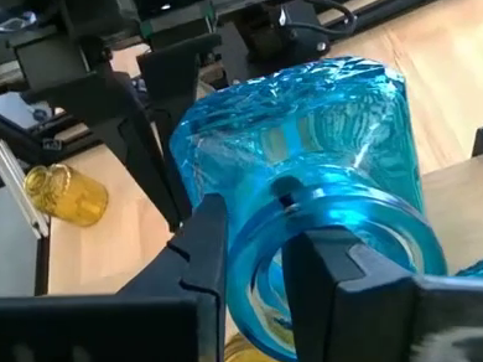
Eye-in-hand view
<question>How wide should I open the fingers to get around the yellow vase at x=68, y=196? Reply in plain English.</question>
<answer>The real-world width of the yellow vase at x=68, y=196 is close to 2.4 inches.</answer>
<question>Along the viewing direction, how far away is the blue vase at x=296, y=138? Reply in plain English.</question>
<answer>From the lens, the blue vase at x=296, y=138 is about 4.3 inches away.</answer>
<question>Along its longest axis, how long is the yellow vase at x=68, y=196? Reply in plain English.</question>
<answer>Taking its longest dimension, the yellow vase at x=68, y=196 measures about 4.0 inches.</answer>
